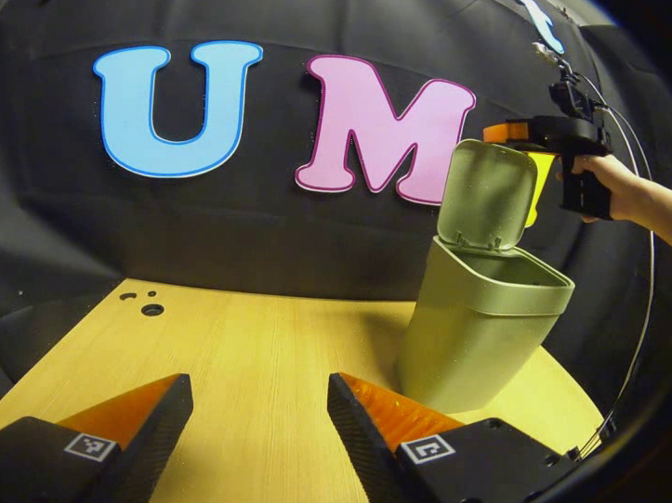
is the camera less than 230 millimeters away from pixel (396, 97)
Answer in JSON.
Answer:
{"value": false}
Give the depth of pixel (388, 218) relative to the camera. [mm] Answer in JSON.
Answer:
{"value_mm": 632}
How much distance separates the camera from pixel (220, 315) (mm)? Answer in JSON.
Answer:
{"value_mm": 604}
What's the z-distance of pixel (154, 404) from the camera (mm)? Answer in JSON.
Answer:
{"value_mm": 99}
Which of pixel (203, 290) or pixel (235, 226) is the shorter distance from the camera? Answer in JSON.
Answer:
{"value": "pixel (235, 226)"}
Distance of pixel (173, 399) from the lens (mm)? Answer in JSON.
Answer:
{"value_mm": 109}
Please give distance of pixel (154, 404) from pixel (220, 315). [mm] Answer in JSON.
Answer:
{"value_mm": 539}
